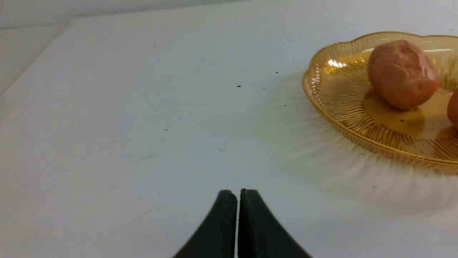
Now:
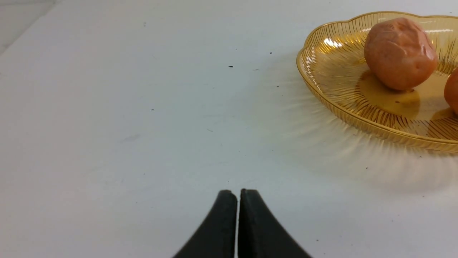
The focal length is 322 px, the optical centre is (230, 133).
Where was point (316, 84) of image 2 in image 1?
[321, 103]
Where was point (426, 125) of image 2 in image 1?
[431, 143]
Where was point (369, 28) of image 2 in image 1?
[372, 49]
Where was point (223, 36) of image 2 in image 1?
[230, 56]
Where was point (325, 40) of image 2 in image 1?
[329, 60]
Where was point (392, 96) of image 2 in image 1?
[397, 114]
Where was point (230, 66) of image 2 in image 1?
[238, 86]
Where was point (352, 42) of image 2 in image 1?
[355, 62]
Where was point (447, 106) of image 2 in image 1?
[450, 124]
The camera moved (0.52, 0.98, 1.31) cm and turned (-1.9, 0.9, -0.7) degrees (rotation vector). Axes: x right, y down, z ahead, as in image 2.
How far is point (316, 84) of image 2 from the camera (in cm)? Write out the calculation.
In image 1: (321, 103)
Lens distortion: small
Corrected for the turn = (321, 103) rotated by (1.9, -0.9, 0.7) degrees = (316, 93)
Parallax in y = 93 − 84 = 9 px, too small to triangulate
Depth ≈ 35.7 cm
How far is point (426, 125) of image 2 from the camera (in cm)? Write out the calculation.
In image 1: (431, 143)
Lens distortion: small
Corrected for the turn = (431, 143) rotated by (1.9, -0.9, 0.7) degrees = (424, 135)
Parallax in y = 135 − 125 = 10 px
Pixels from centre = 135 − 133 = 2 px
Depth = (focal length × move down − pixels from centre × move ahead) / parallax = (322 × 0.98 − 2 × 1.31) / 10 = (315.56 − 2.62) / 10 = 312.94 / 10 = 31.3 cm
